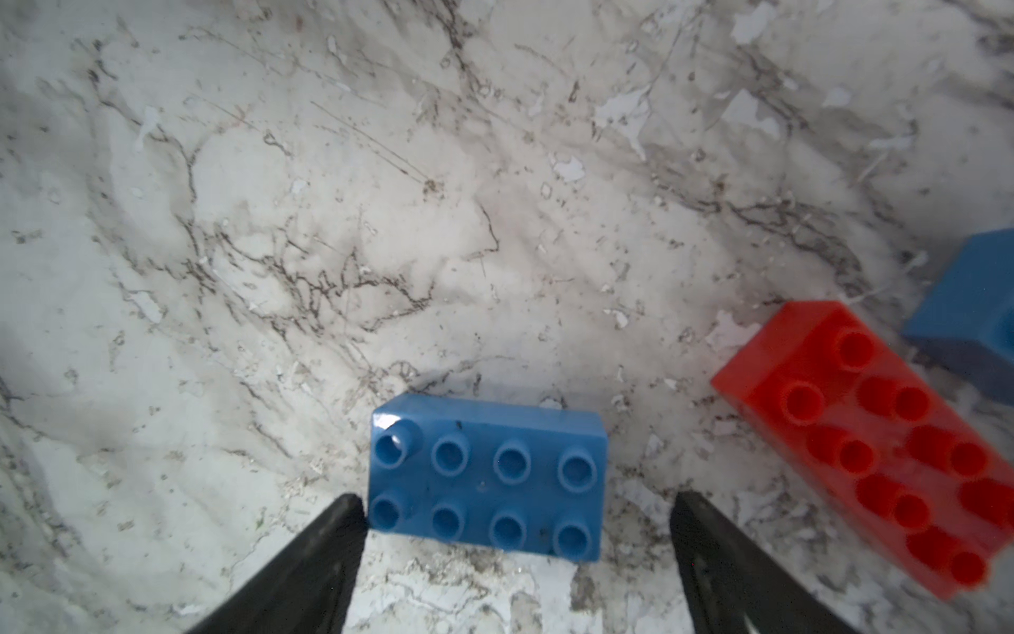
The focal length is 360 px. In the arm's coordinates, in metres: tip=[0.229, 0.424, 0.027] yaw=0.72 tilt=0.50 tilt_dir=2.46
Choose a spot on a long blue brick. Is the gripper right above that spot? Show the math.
Long blue brick: at (488, 477)
Spot straight below the gripper: (512, 518)
Error right in the picture ≈ -0.005 m
Error up in the picture ≈ 0.012 m
Picture right, in the arm's axes = (cos(yaw), sin(yaw)) = (cos(0.72), sin(0.72)) = (0.752, 0.659)
Picture up, in the arm's axes = (-sin(yaw), cos(yaw)) = (-0.659, 0.752)
Move = error right · picture right + error up · picture up = -0.005 · (0.752, 0.659) + 0.012 · (-0.659, 0.752) = (-0.012, 0.006) m
Target = tip + move = (0.229, 0.424) + (-0.012, 0.006) = (0.217, 0.430) m
Length of the move = √((-0.012)² + 0.006²) = 0.013 m
Lined up (within 0.02 m)? 0.013 < 0.02, so yes
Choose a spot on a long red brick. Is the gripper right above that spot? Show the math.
Long red brick: at (878, 445)
Spot straight below the gripper: (512, 518)
Error right in the picture ≈ 0.089 m
Error up in the picture ≈ 0.021 m
Picture right, in the arm's axes = (cos(yaw), sin(yaw)) = (cos(0.72), sin(0.72)) = (0.752, 0.659)
Picture up, in the arm's axes = (-sin(yaw), cos(yaw)) = (-0.659, 0.752)
Move = error right · picture right + error up · picture up = 0.089 · (0.752, 0.659) + 0.021 · (-0.659, 0.752) = (0.053, 0.074) m
Target = tip + move = (0.229, 0.424) + (0.053, 0.074) = (0.282, 0.498) m
Length of the move = √(0.053² + 0.074²) = 0.091 m
Lined up (within 0.02 m)? 0.091 ≥ 0.02, so no
